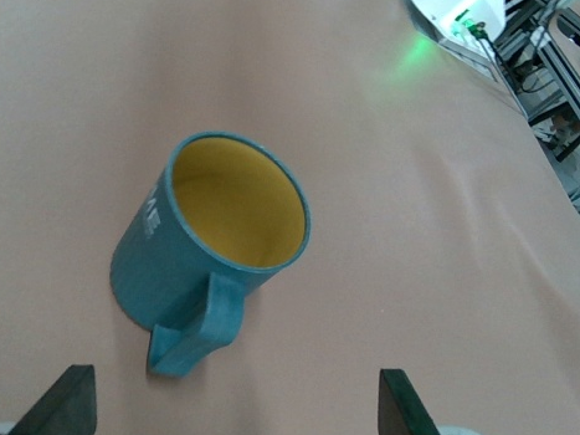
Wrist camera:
If this photo were flipped upside down, would the handle at <178, 351> appear above the mug at <221, 221>?
yes
Sorting the handle at <178, 351> and the mug at <221, 221> by pixel row counted from the top, smallest first, which ends up first in the list: the mug at <221, 221> or the handle at <178, 351>?
the mug
